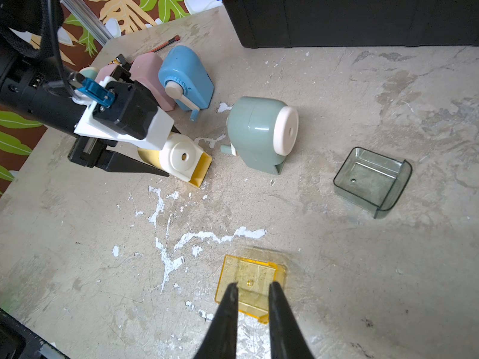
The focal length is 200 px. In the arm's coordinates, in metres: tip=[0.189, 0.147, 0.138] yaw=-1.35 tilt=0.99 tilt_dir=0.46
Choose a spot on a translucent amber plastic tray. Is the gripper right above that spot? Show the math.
Translucent amber plastic tray: at (253, 274)
Going straight down, the gripper lands at: (294, 294)
Offset right in the picture ≈ -0.044 m
Offset up in the picture ≈ 0.017 m
Picture right, in the arm's axes = (cos(yaw), sin(yaw)) = (cos(-1.35), sin(-1.35)) = (0.219, -0.976)
Picture up, in the arm's axes = (-sin(yaw), cos(yaw)) = (0.976, 0.219)
Move = offset right × picture right + offset up × picture up = -0.044 × (0.219, -0.976) + 0.017 × (0.976, 0.219) = (0.007, 0.047) m
New position = tip + move = (0.189, 0.147) + (0.007, 0.047) = (0.196, 0.194) m
Length of the move = √(0.007² + 0.047²) = 0.048 m
Lined up (within 0.02 m)? 0.048 ≥ 0.02, so no
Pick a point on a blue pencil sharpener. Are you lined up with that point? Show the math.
Blue pencil sharpener: at (183, 76)
Going straight down, the gripper lands at: (294, 294)
Offset right in the picture ≈ -0.134 m
Offset up in the picture ≈ 0.273 m
Picture right, in the arm's axes = (cos(yaw), sin(yaw)) = (cos(-1.35), sin(-1.35)) = (0.219, -0.976)
Picture up, in the arm's axes = (-sin(yaw), cos(yaw)) = (0.976, 0.219)
Move = offset right × picture right + offset up × picture up = -0.134 × (0.219, -0.976) + 0.273 × (0.976, 0.219) = (0.237, 0.191) m
New position = tip + move = (0.189, 0.147) + (0.237, 0.191) = (0.426, 0.338) m
Length of the move = √(0.237² + 0.191²) = 0.304 m
Lined up (within 0.02 m)? 0.304 ≥ 0.02, so no
